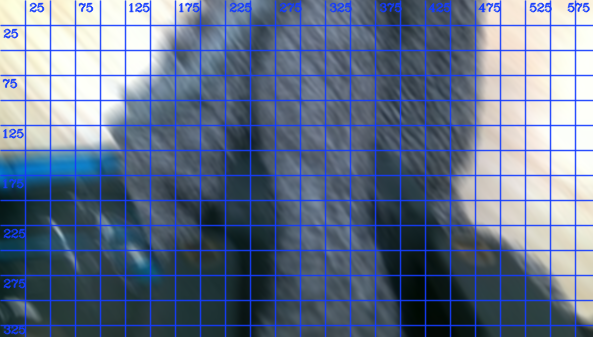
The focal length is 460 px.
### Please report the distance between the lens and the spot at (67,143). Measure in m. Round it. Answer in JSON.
{"result_m": 0.16}

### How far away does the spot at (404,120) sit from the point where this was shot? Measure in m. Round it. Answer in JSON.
{"result_m": 0.10}

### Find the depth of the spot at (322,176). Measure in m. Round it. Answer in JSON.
{"result_m": 0.07}

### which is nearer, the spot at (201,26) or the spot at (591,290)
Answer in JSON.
{"result": "spot at (201,26)"}

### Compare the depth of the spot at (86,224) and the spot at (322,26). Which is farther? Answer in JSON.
{"result": "spot at (86,224)"}

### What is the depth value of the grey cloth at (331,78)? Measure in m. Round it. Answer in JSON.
{"result_m": 0.08}

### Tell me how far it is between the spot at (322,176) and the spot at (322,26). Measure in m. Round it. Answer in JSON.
{"result_m": 0.03}

